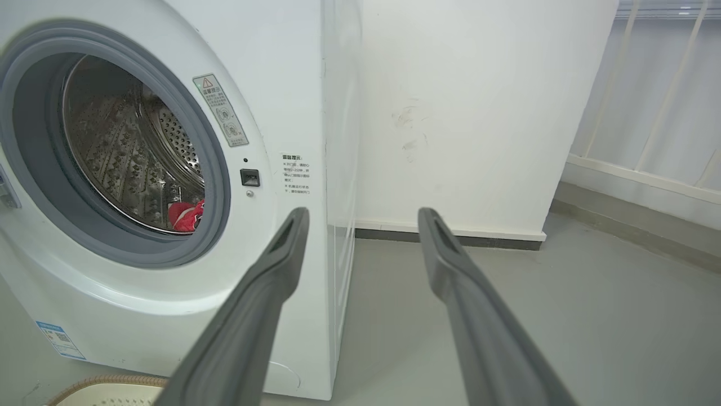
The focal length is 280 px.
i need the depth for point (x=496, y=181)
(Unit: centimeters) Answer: around 93.8 centimeters
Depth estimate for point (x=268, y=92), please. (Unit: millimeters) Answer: around 284 millimeters
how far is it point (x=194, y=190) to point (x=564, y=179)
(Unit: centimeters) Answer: around 167.7 centimeters
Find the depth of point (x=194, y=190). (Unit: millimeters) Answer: around 721 millimeters
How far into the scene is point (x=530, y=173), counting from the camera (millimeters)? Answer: around 913 millimeters
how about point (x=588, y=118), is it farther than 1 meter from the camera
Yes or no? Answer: yes
